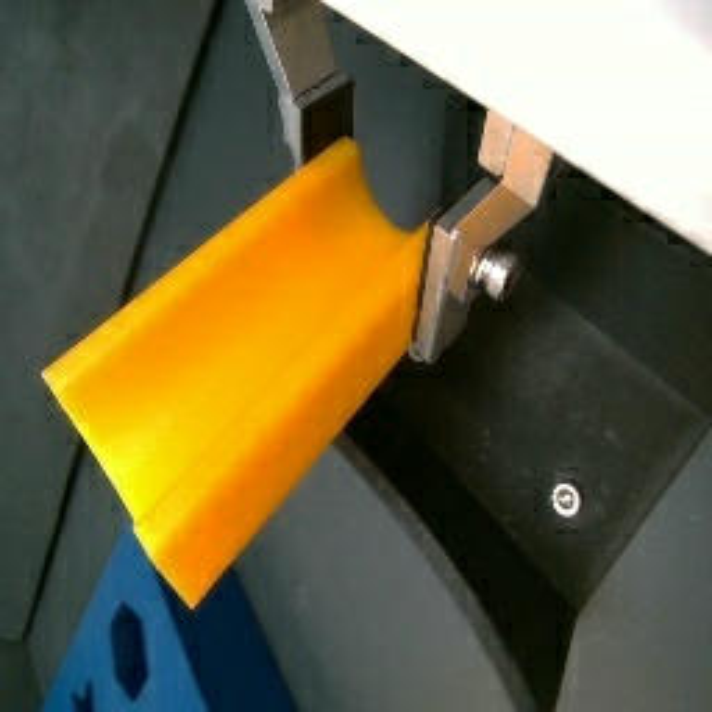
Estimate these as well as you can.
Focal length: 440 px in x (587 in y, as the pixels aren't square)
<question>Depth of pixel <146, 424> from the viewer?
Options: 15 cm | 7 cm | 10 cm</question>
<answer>10 cm</answer>
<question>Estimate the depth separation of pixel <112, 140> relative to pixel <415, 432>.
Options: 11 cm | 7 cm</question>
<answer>11 cm</answer>
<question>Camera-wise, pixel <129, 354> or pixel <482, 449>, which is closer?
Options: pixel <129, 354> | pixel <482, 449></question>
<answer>pixel <129, 354></answer>
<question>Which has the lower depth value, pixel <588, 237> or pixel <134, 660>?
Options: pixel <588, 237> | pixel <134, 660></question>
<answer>pixel <588, 237></answer>
